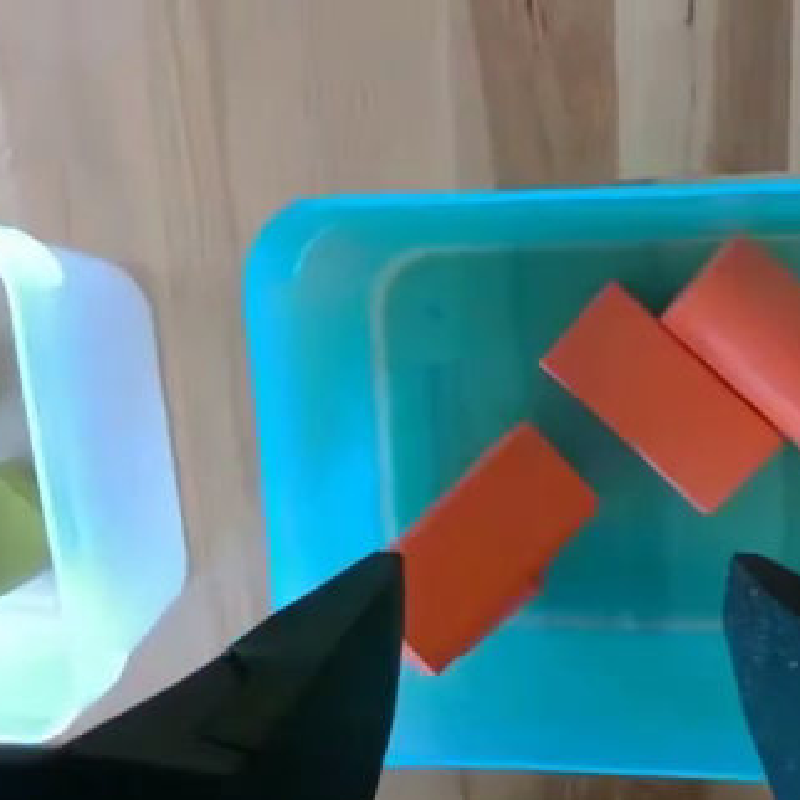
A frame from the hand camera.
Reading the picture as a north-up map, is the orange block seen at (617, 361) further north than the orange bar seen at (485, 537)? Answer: yes
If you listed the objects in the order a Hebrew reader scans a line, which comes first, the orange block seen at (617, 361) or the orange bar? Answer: the orange block
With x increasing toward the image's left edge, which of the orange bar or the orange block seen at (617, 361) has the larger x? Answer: the orange bar
